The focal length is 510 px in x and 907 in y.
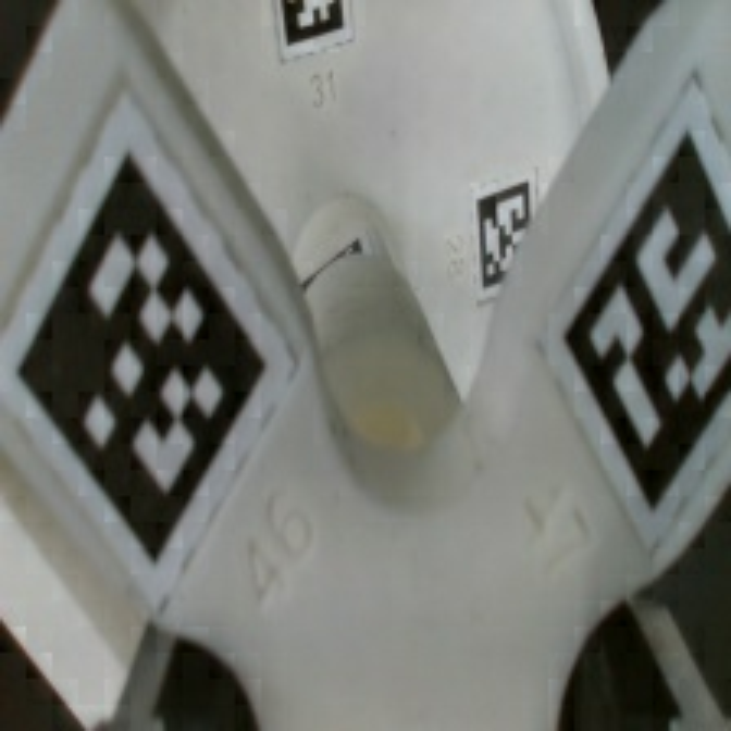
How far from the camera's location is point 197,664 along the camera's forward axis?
0.068 metres

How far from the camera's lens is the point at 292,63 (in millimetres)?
182

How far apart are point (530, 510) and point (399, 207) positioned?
135 mm

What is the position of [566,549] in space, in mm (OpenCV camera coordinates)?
(26, 14, 69)

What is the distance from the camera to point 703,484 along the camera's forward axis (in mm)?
68

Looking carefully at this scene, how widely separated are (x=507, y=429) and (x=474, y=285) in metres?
0.143

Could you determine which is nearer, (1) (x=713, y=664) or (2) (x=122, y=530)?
(2) (x=122, y=530)

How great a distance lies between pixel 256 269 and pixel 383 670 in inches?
1.44

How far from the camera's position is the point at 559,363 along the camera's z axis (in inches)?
2.49

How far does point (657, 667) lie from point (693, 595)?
0.208m

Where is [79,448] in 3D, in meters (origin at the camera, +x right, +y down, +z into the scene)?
(-0.034, 0.006, 0.060)

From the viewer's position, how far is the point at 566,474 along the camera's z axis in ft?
0.219

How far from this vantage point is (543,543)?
0.069 meters

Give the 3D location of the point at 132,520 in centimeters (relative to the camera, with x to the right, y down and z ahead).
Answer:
(-2.9, 1.1, 6.3)

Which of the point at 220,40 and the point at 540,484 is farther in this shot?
the point at 220,40

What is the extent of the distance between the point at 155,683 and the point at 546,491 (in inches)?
2.07

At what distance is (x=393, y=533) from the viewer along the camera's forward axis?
67 mm

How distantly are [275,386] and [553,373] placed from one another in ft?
0.111

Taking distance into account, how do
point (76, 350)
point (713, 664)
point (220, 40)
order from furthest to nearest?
point (713, 664) → point (220, 40) → point (76, 350)

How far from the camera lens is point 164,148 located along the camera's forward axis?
5.5cm

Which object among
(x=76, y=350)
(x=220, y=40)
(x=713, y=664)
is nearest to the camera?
(x=76, y=350)

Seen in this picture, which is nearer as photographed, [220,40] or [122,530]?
[122,530]

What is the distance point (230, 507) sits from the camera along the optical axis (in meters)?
0.064
